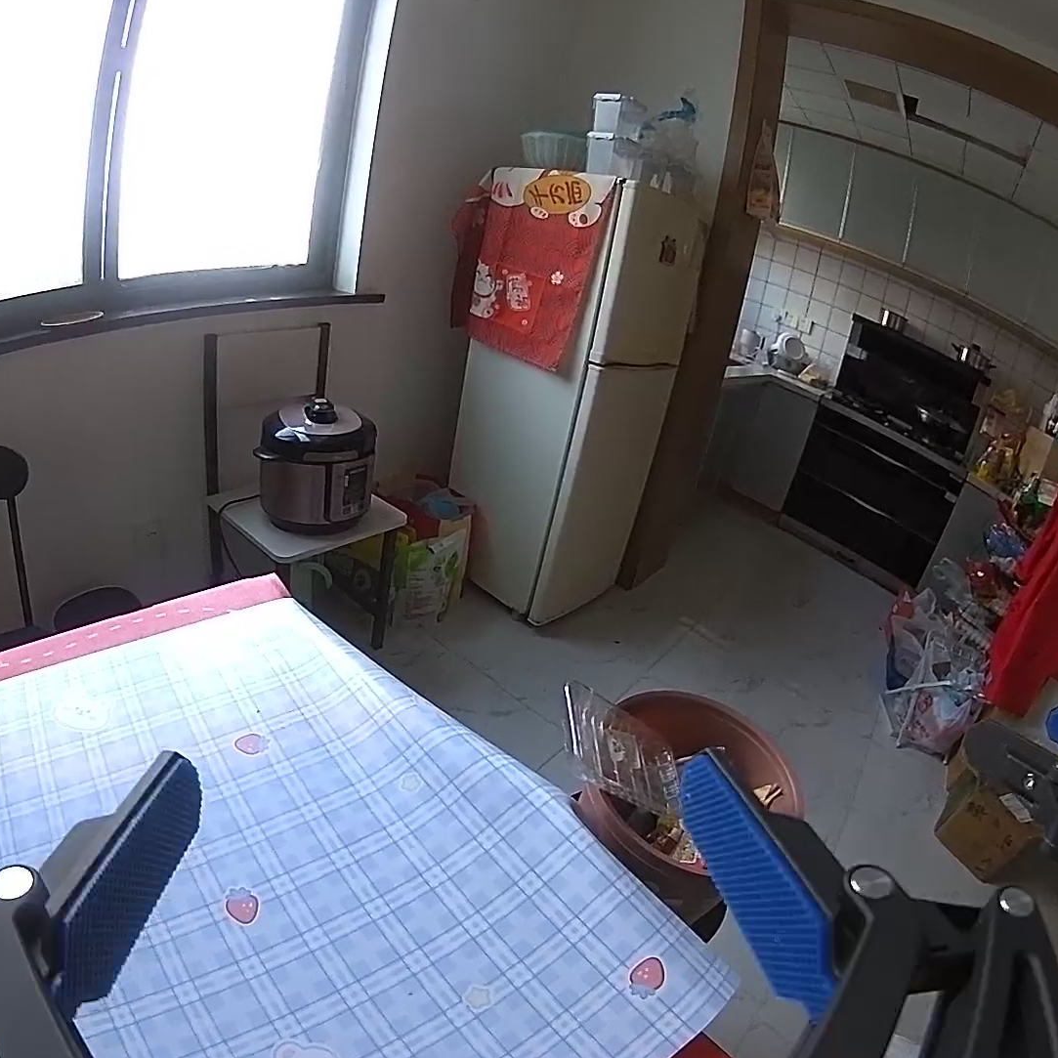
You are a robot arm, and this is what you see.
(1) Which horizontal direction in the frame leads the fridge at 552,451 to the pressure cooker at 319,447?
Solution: Left.
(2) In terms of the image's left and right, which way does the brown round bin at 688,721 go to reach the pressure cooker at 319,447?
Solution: Left.
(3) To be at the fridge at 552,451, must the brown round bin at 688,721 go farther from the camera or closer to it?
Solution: Farther.
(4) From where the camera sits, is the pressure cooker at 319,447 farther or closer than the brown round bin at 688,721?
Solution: Farther.
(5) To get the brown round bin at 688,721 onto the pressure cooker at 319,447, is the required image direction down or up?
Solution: Up.
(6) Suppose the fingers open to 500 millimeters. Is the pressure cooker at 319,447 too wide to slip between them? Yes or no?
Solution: No.
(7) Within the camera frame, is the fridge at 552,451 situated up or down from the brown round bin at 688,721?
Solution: Up.
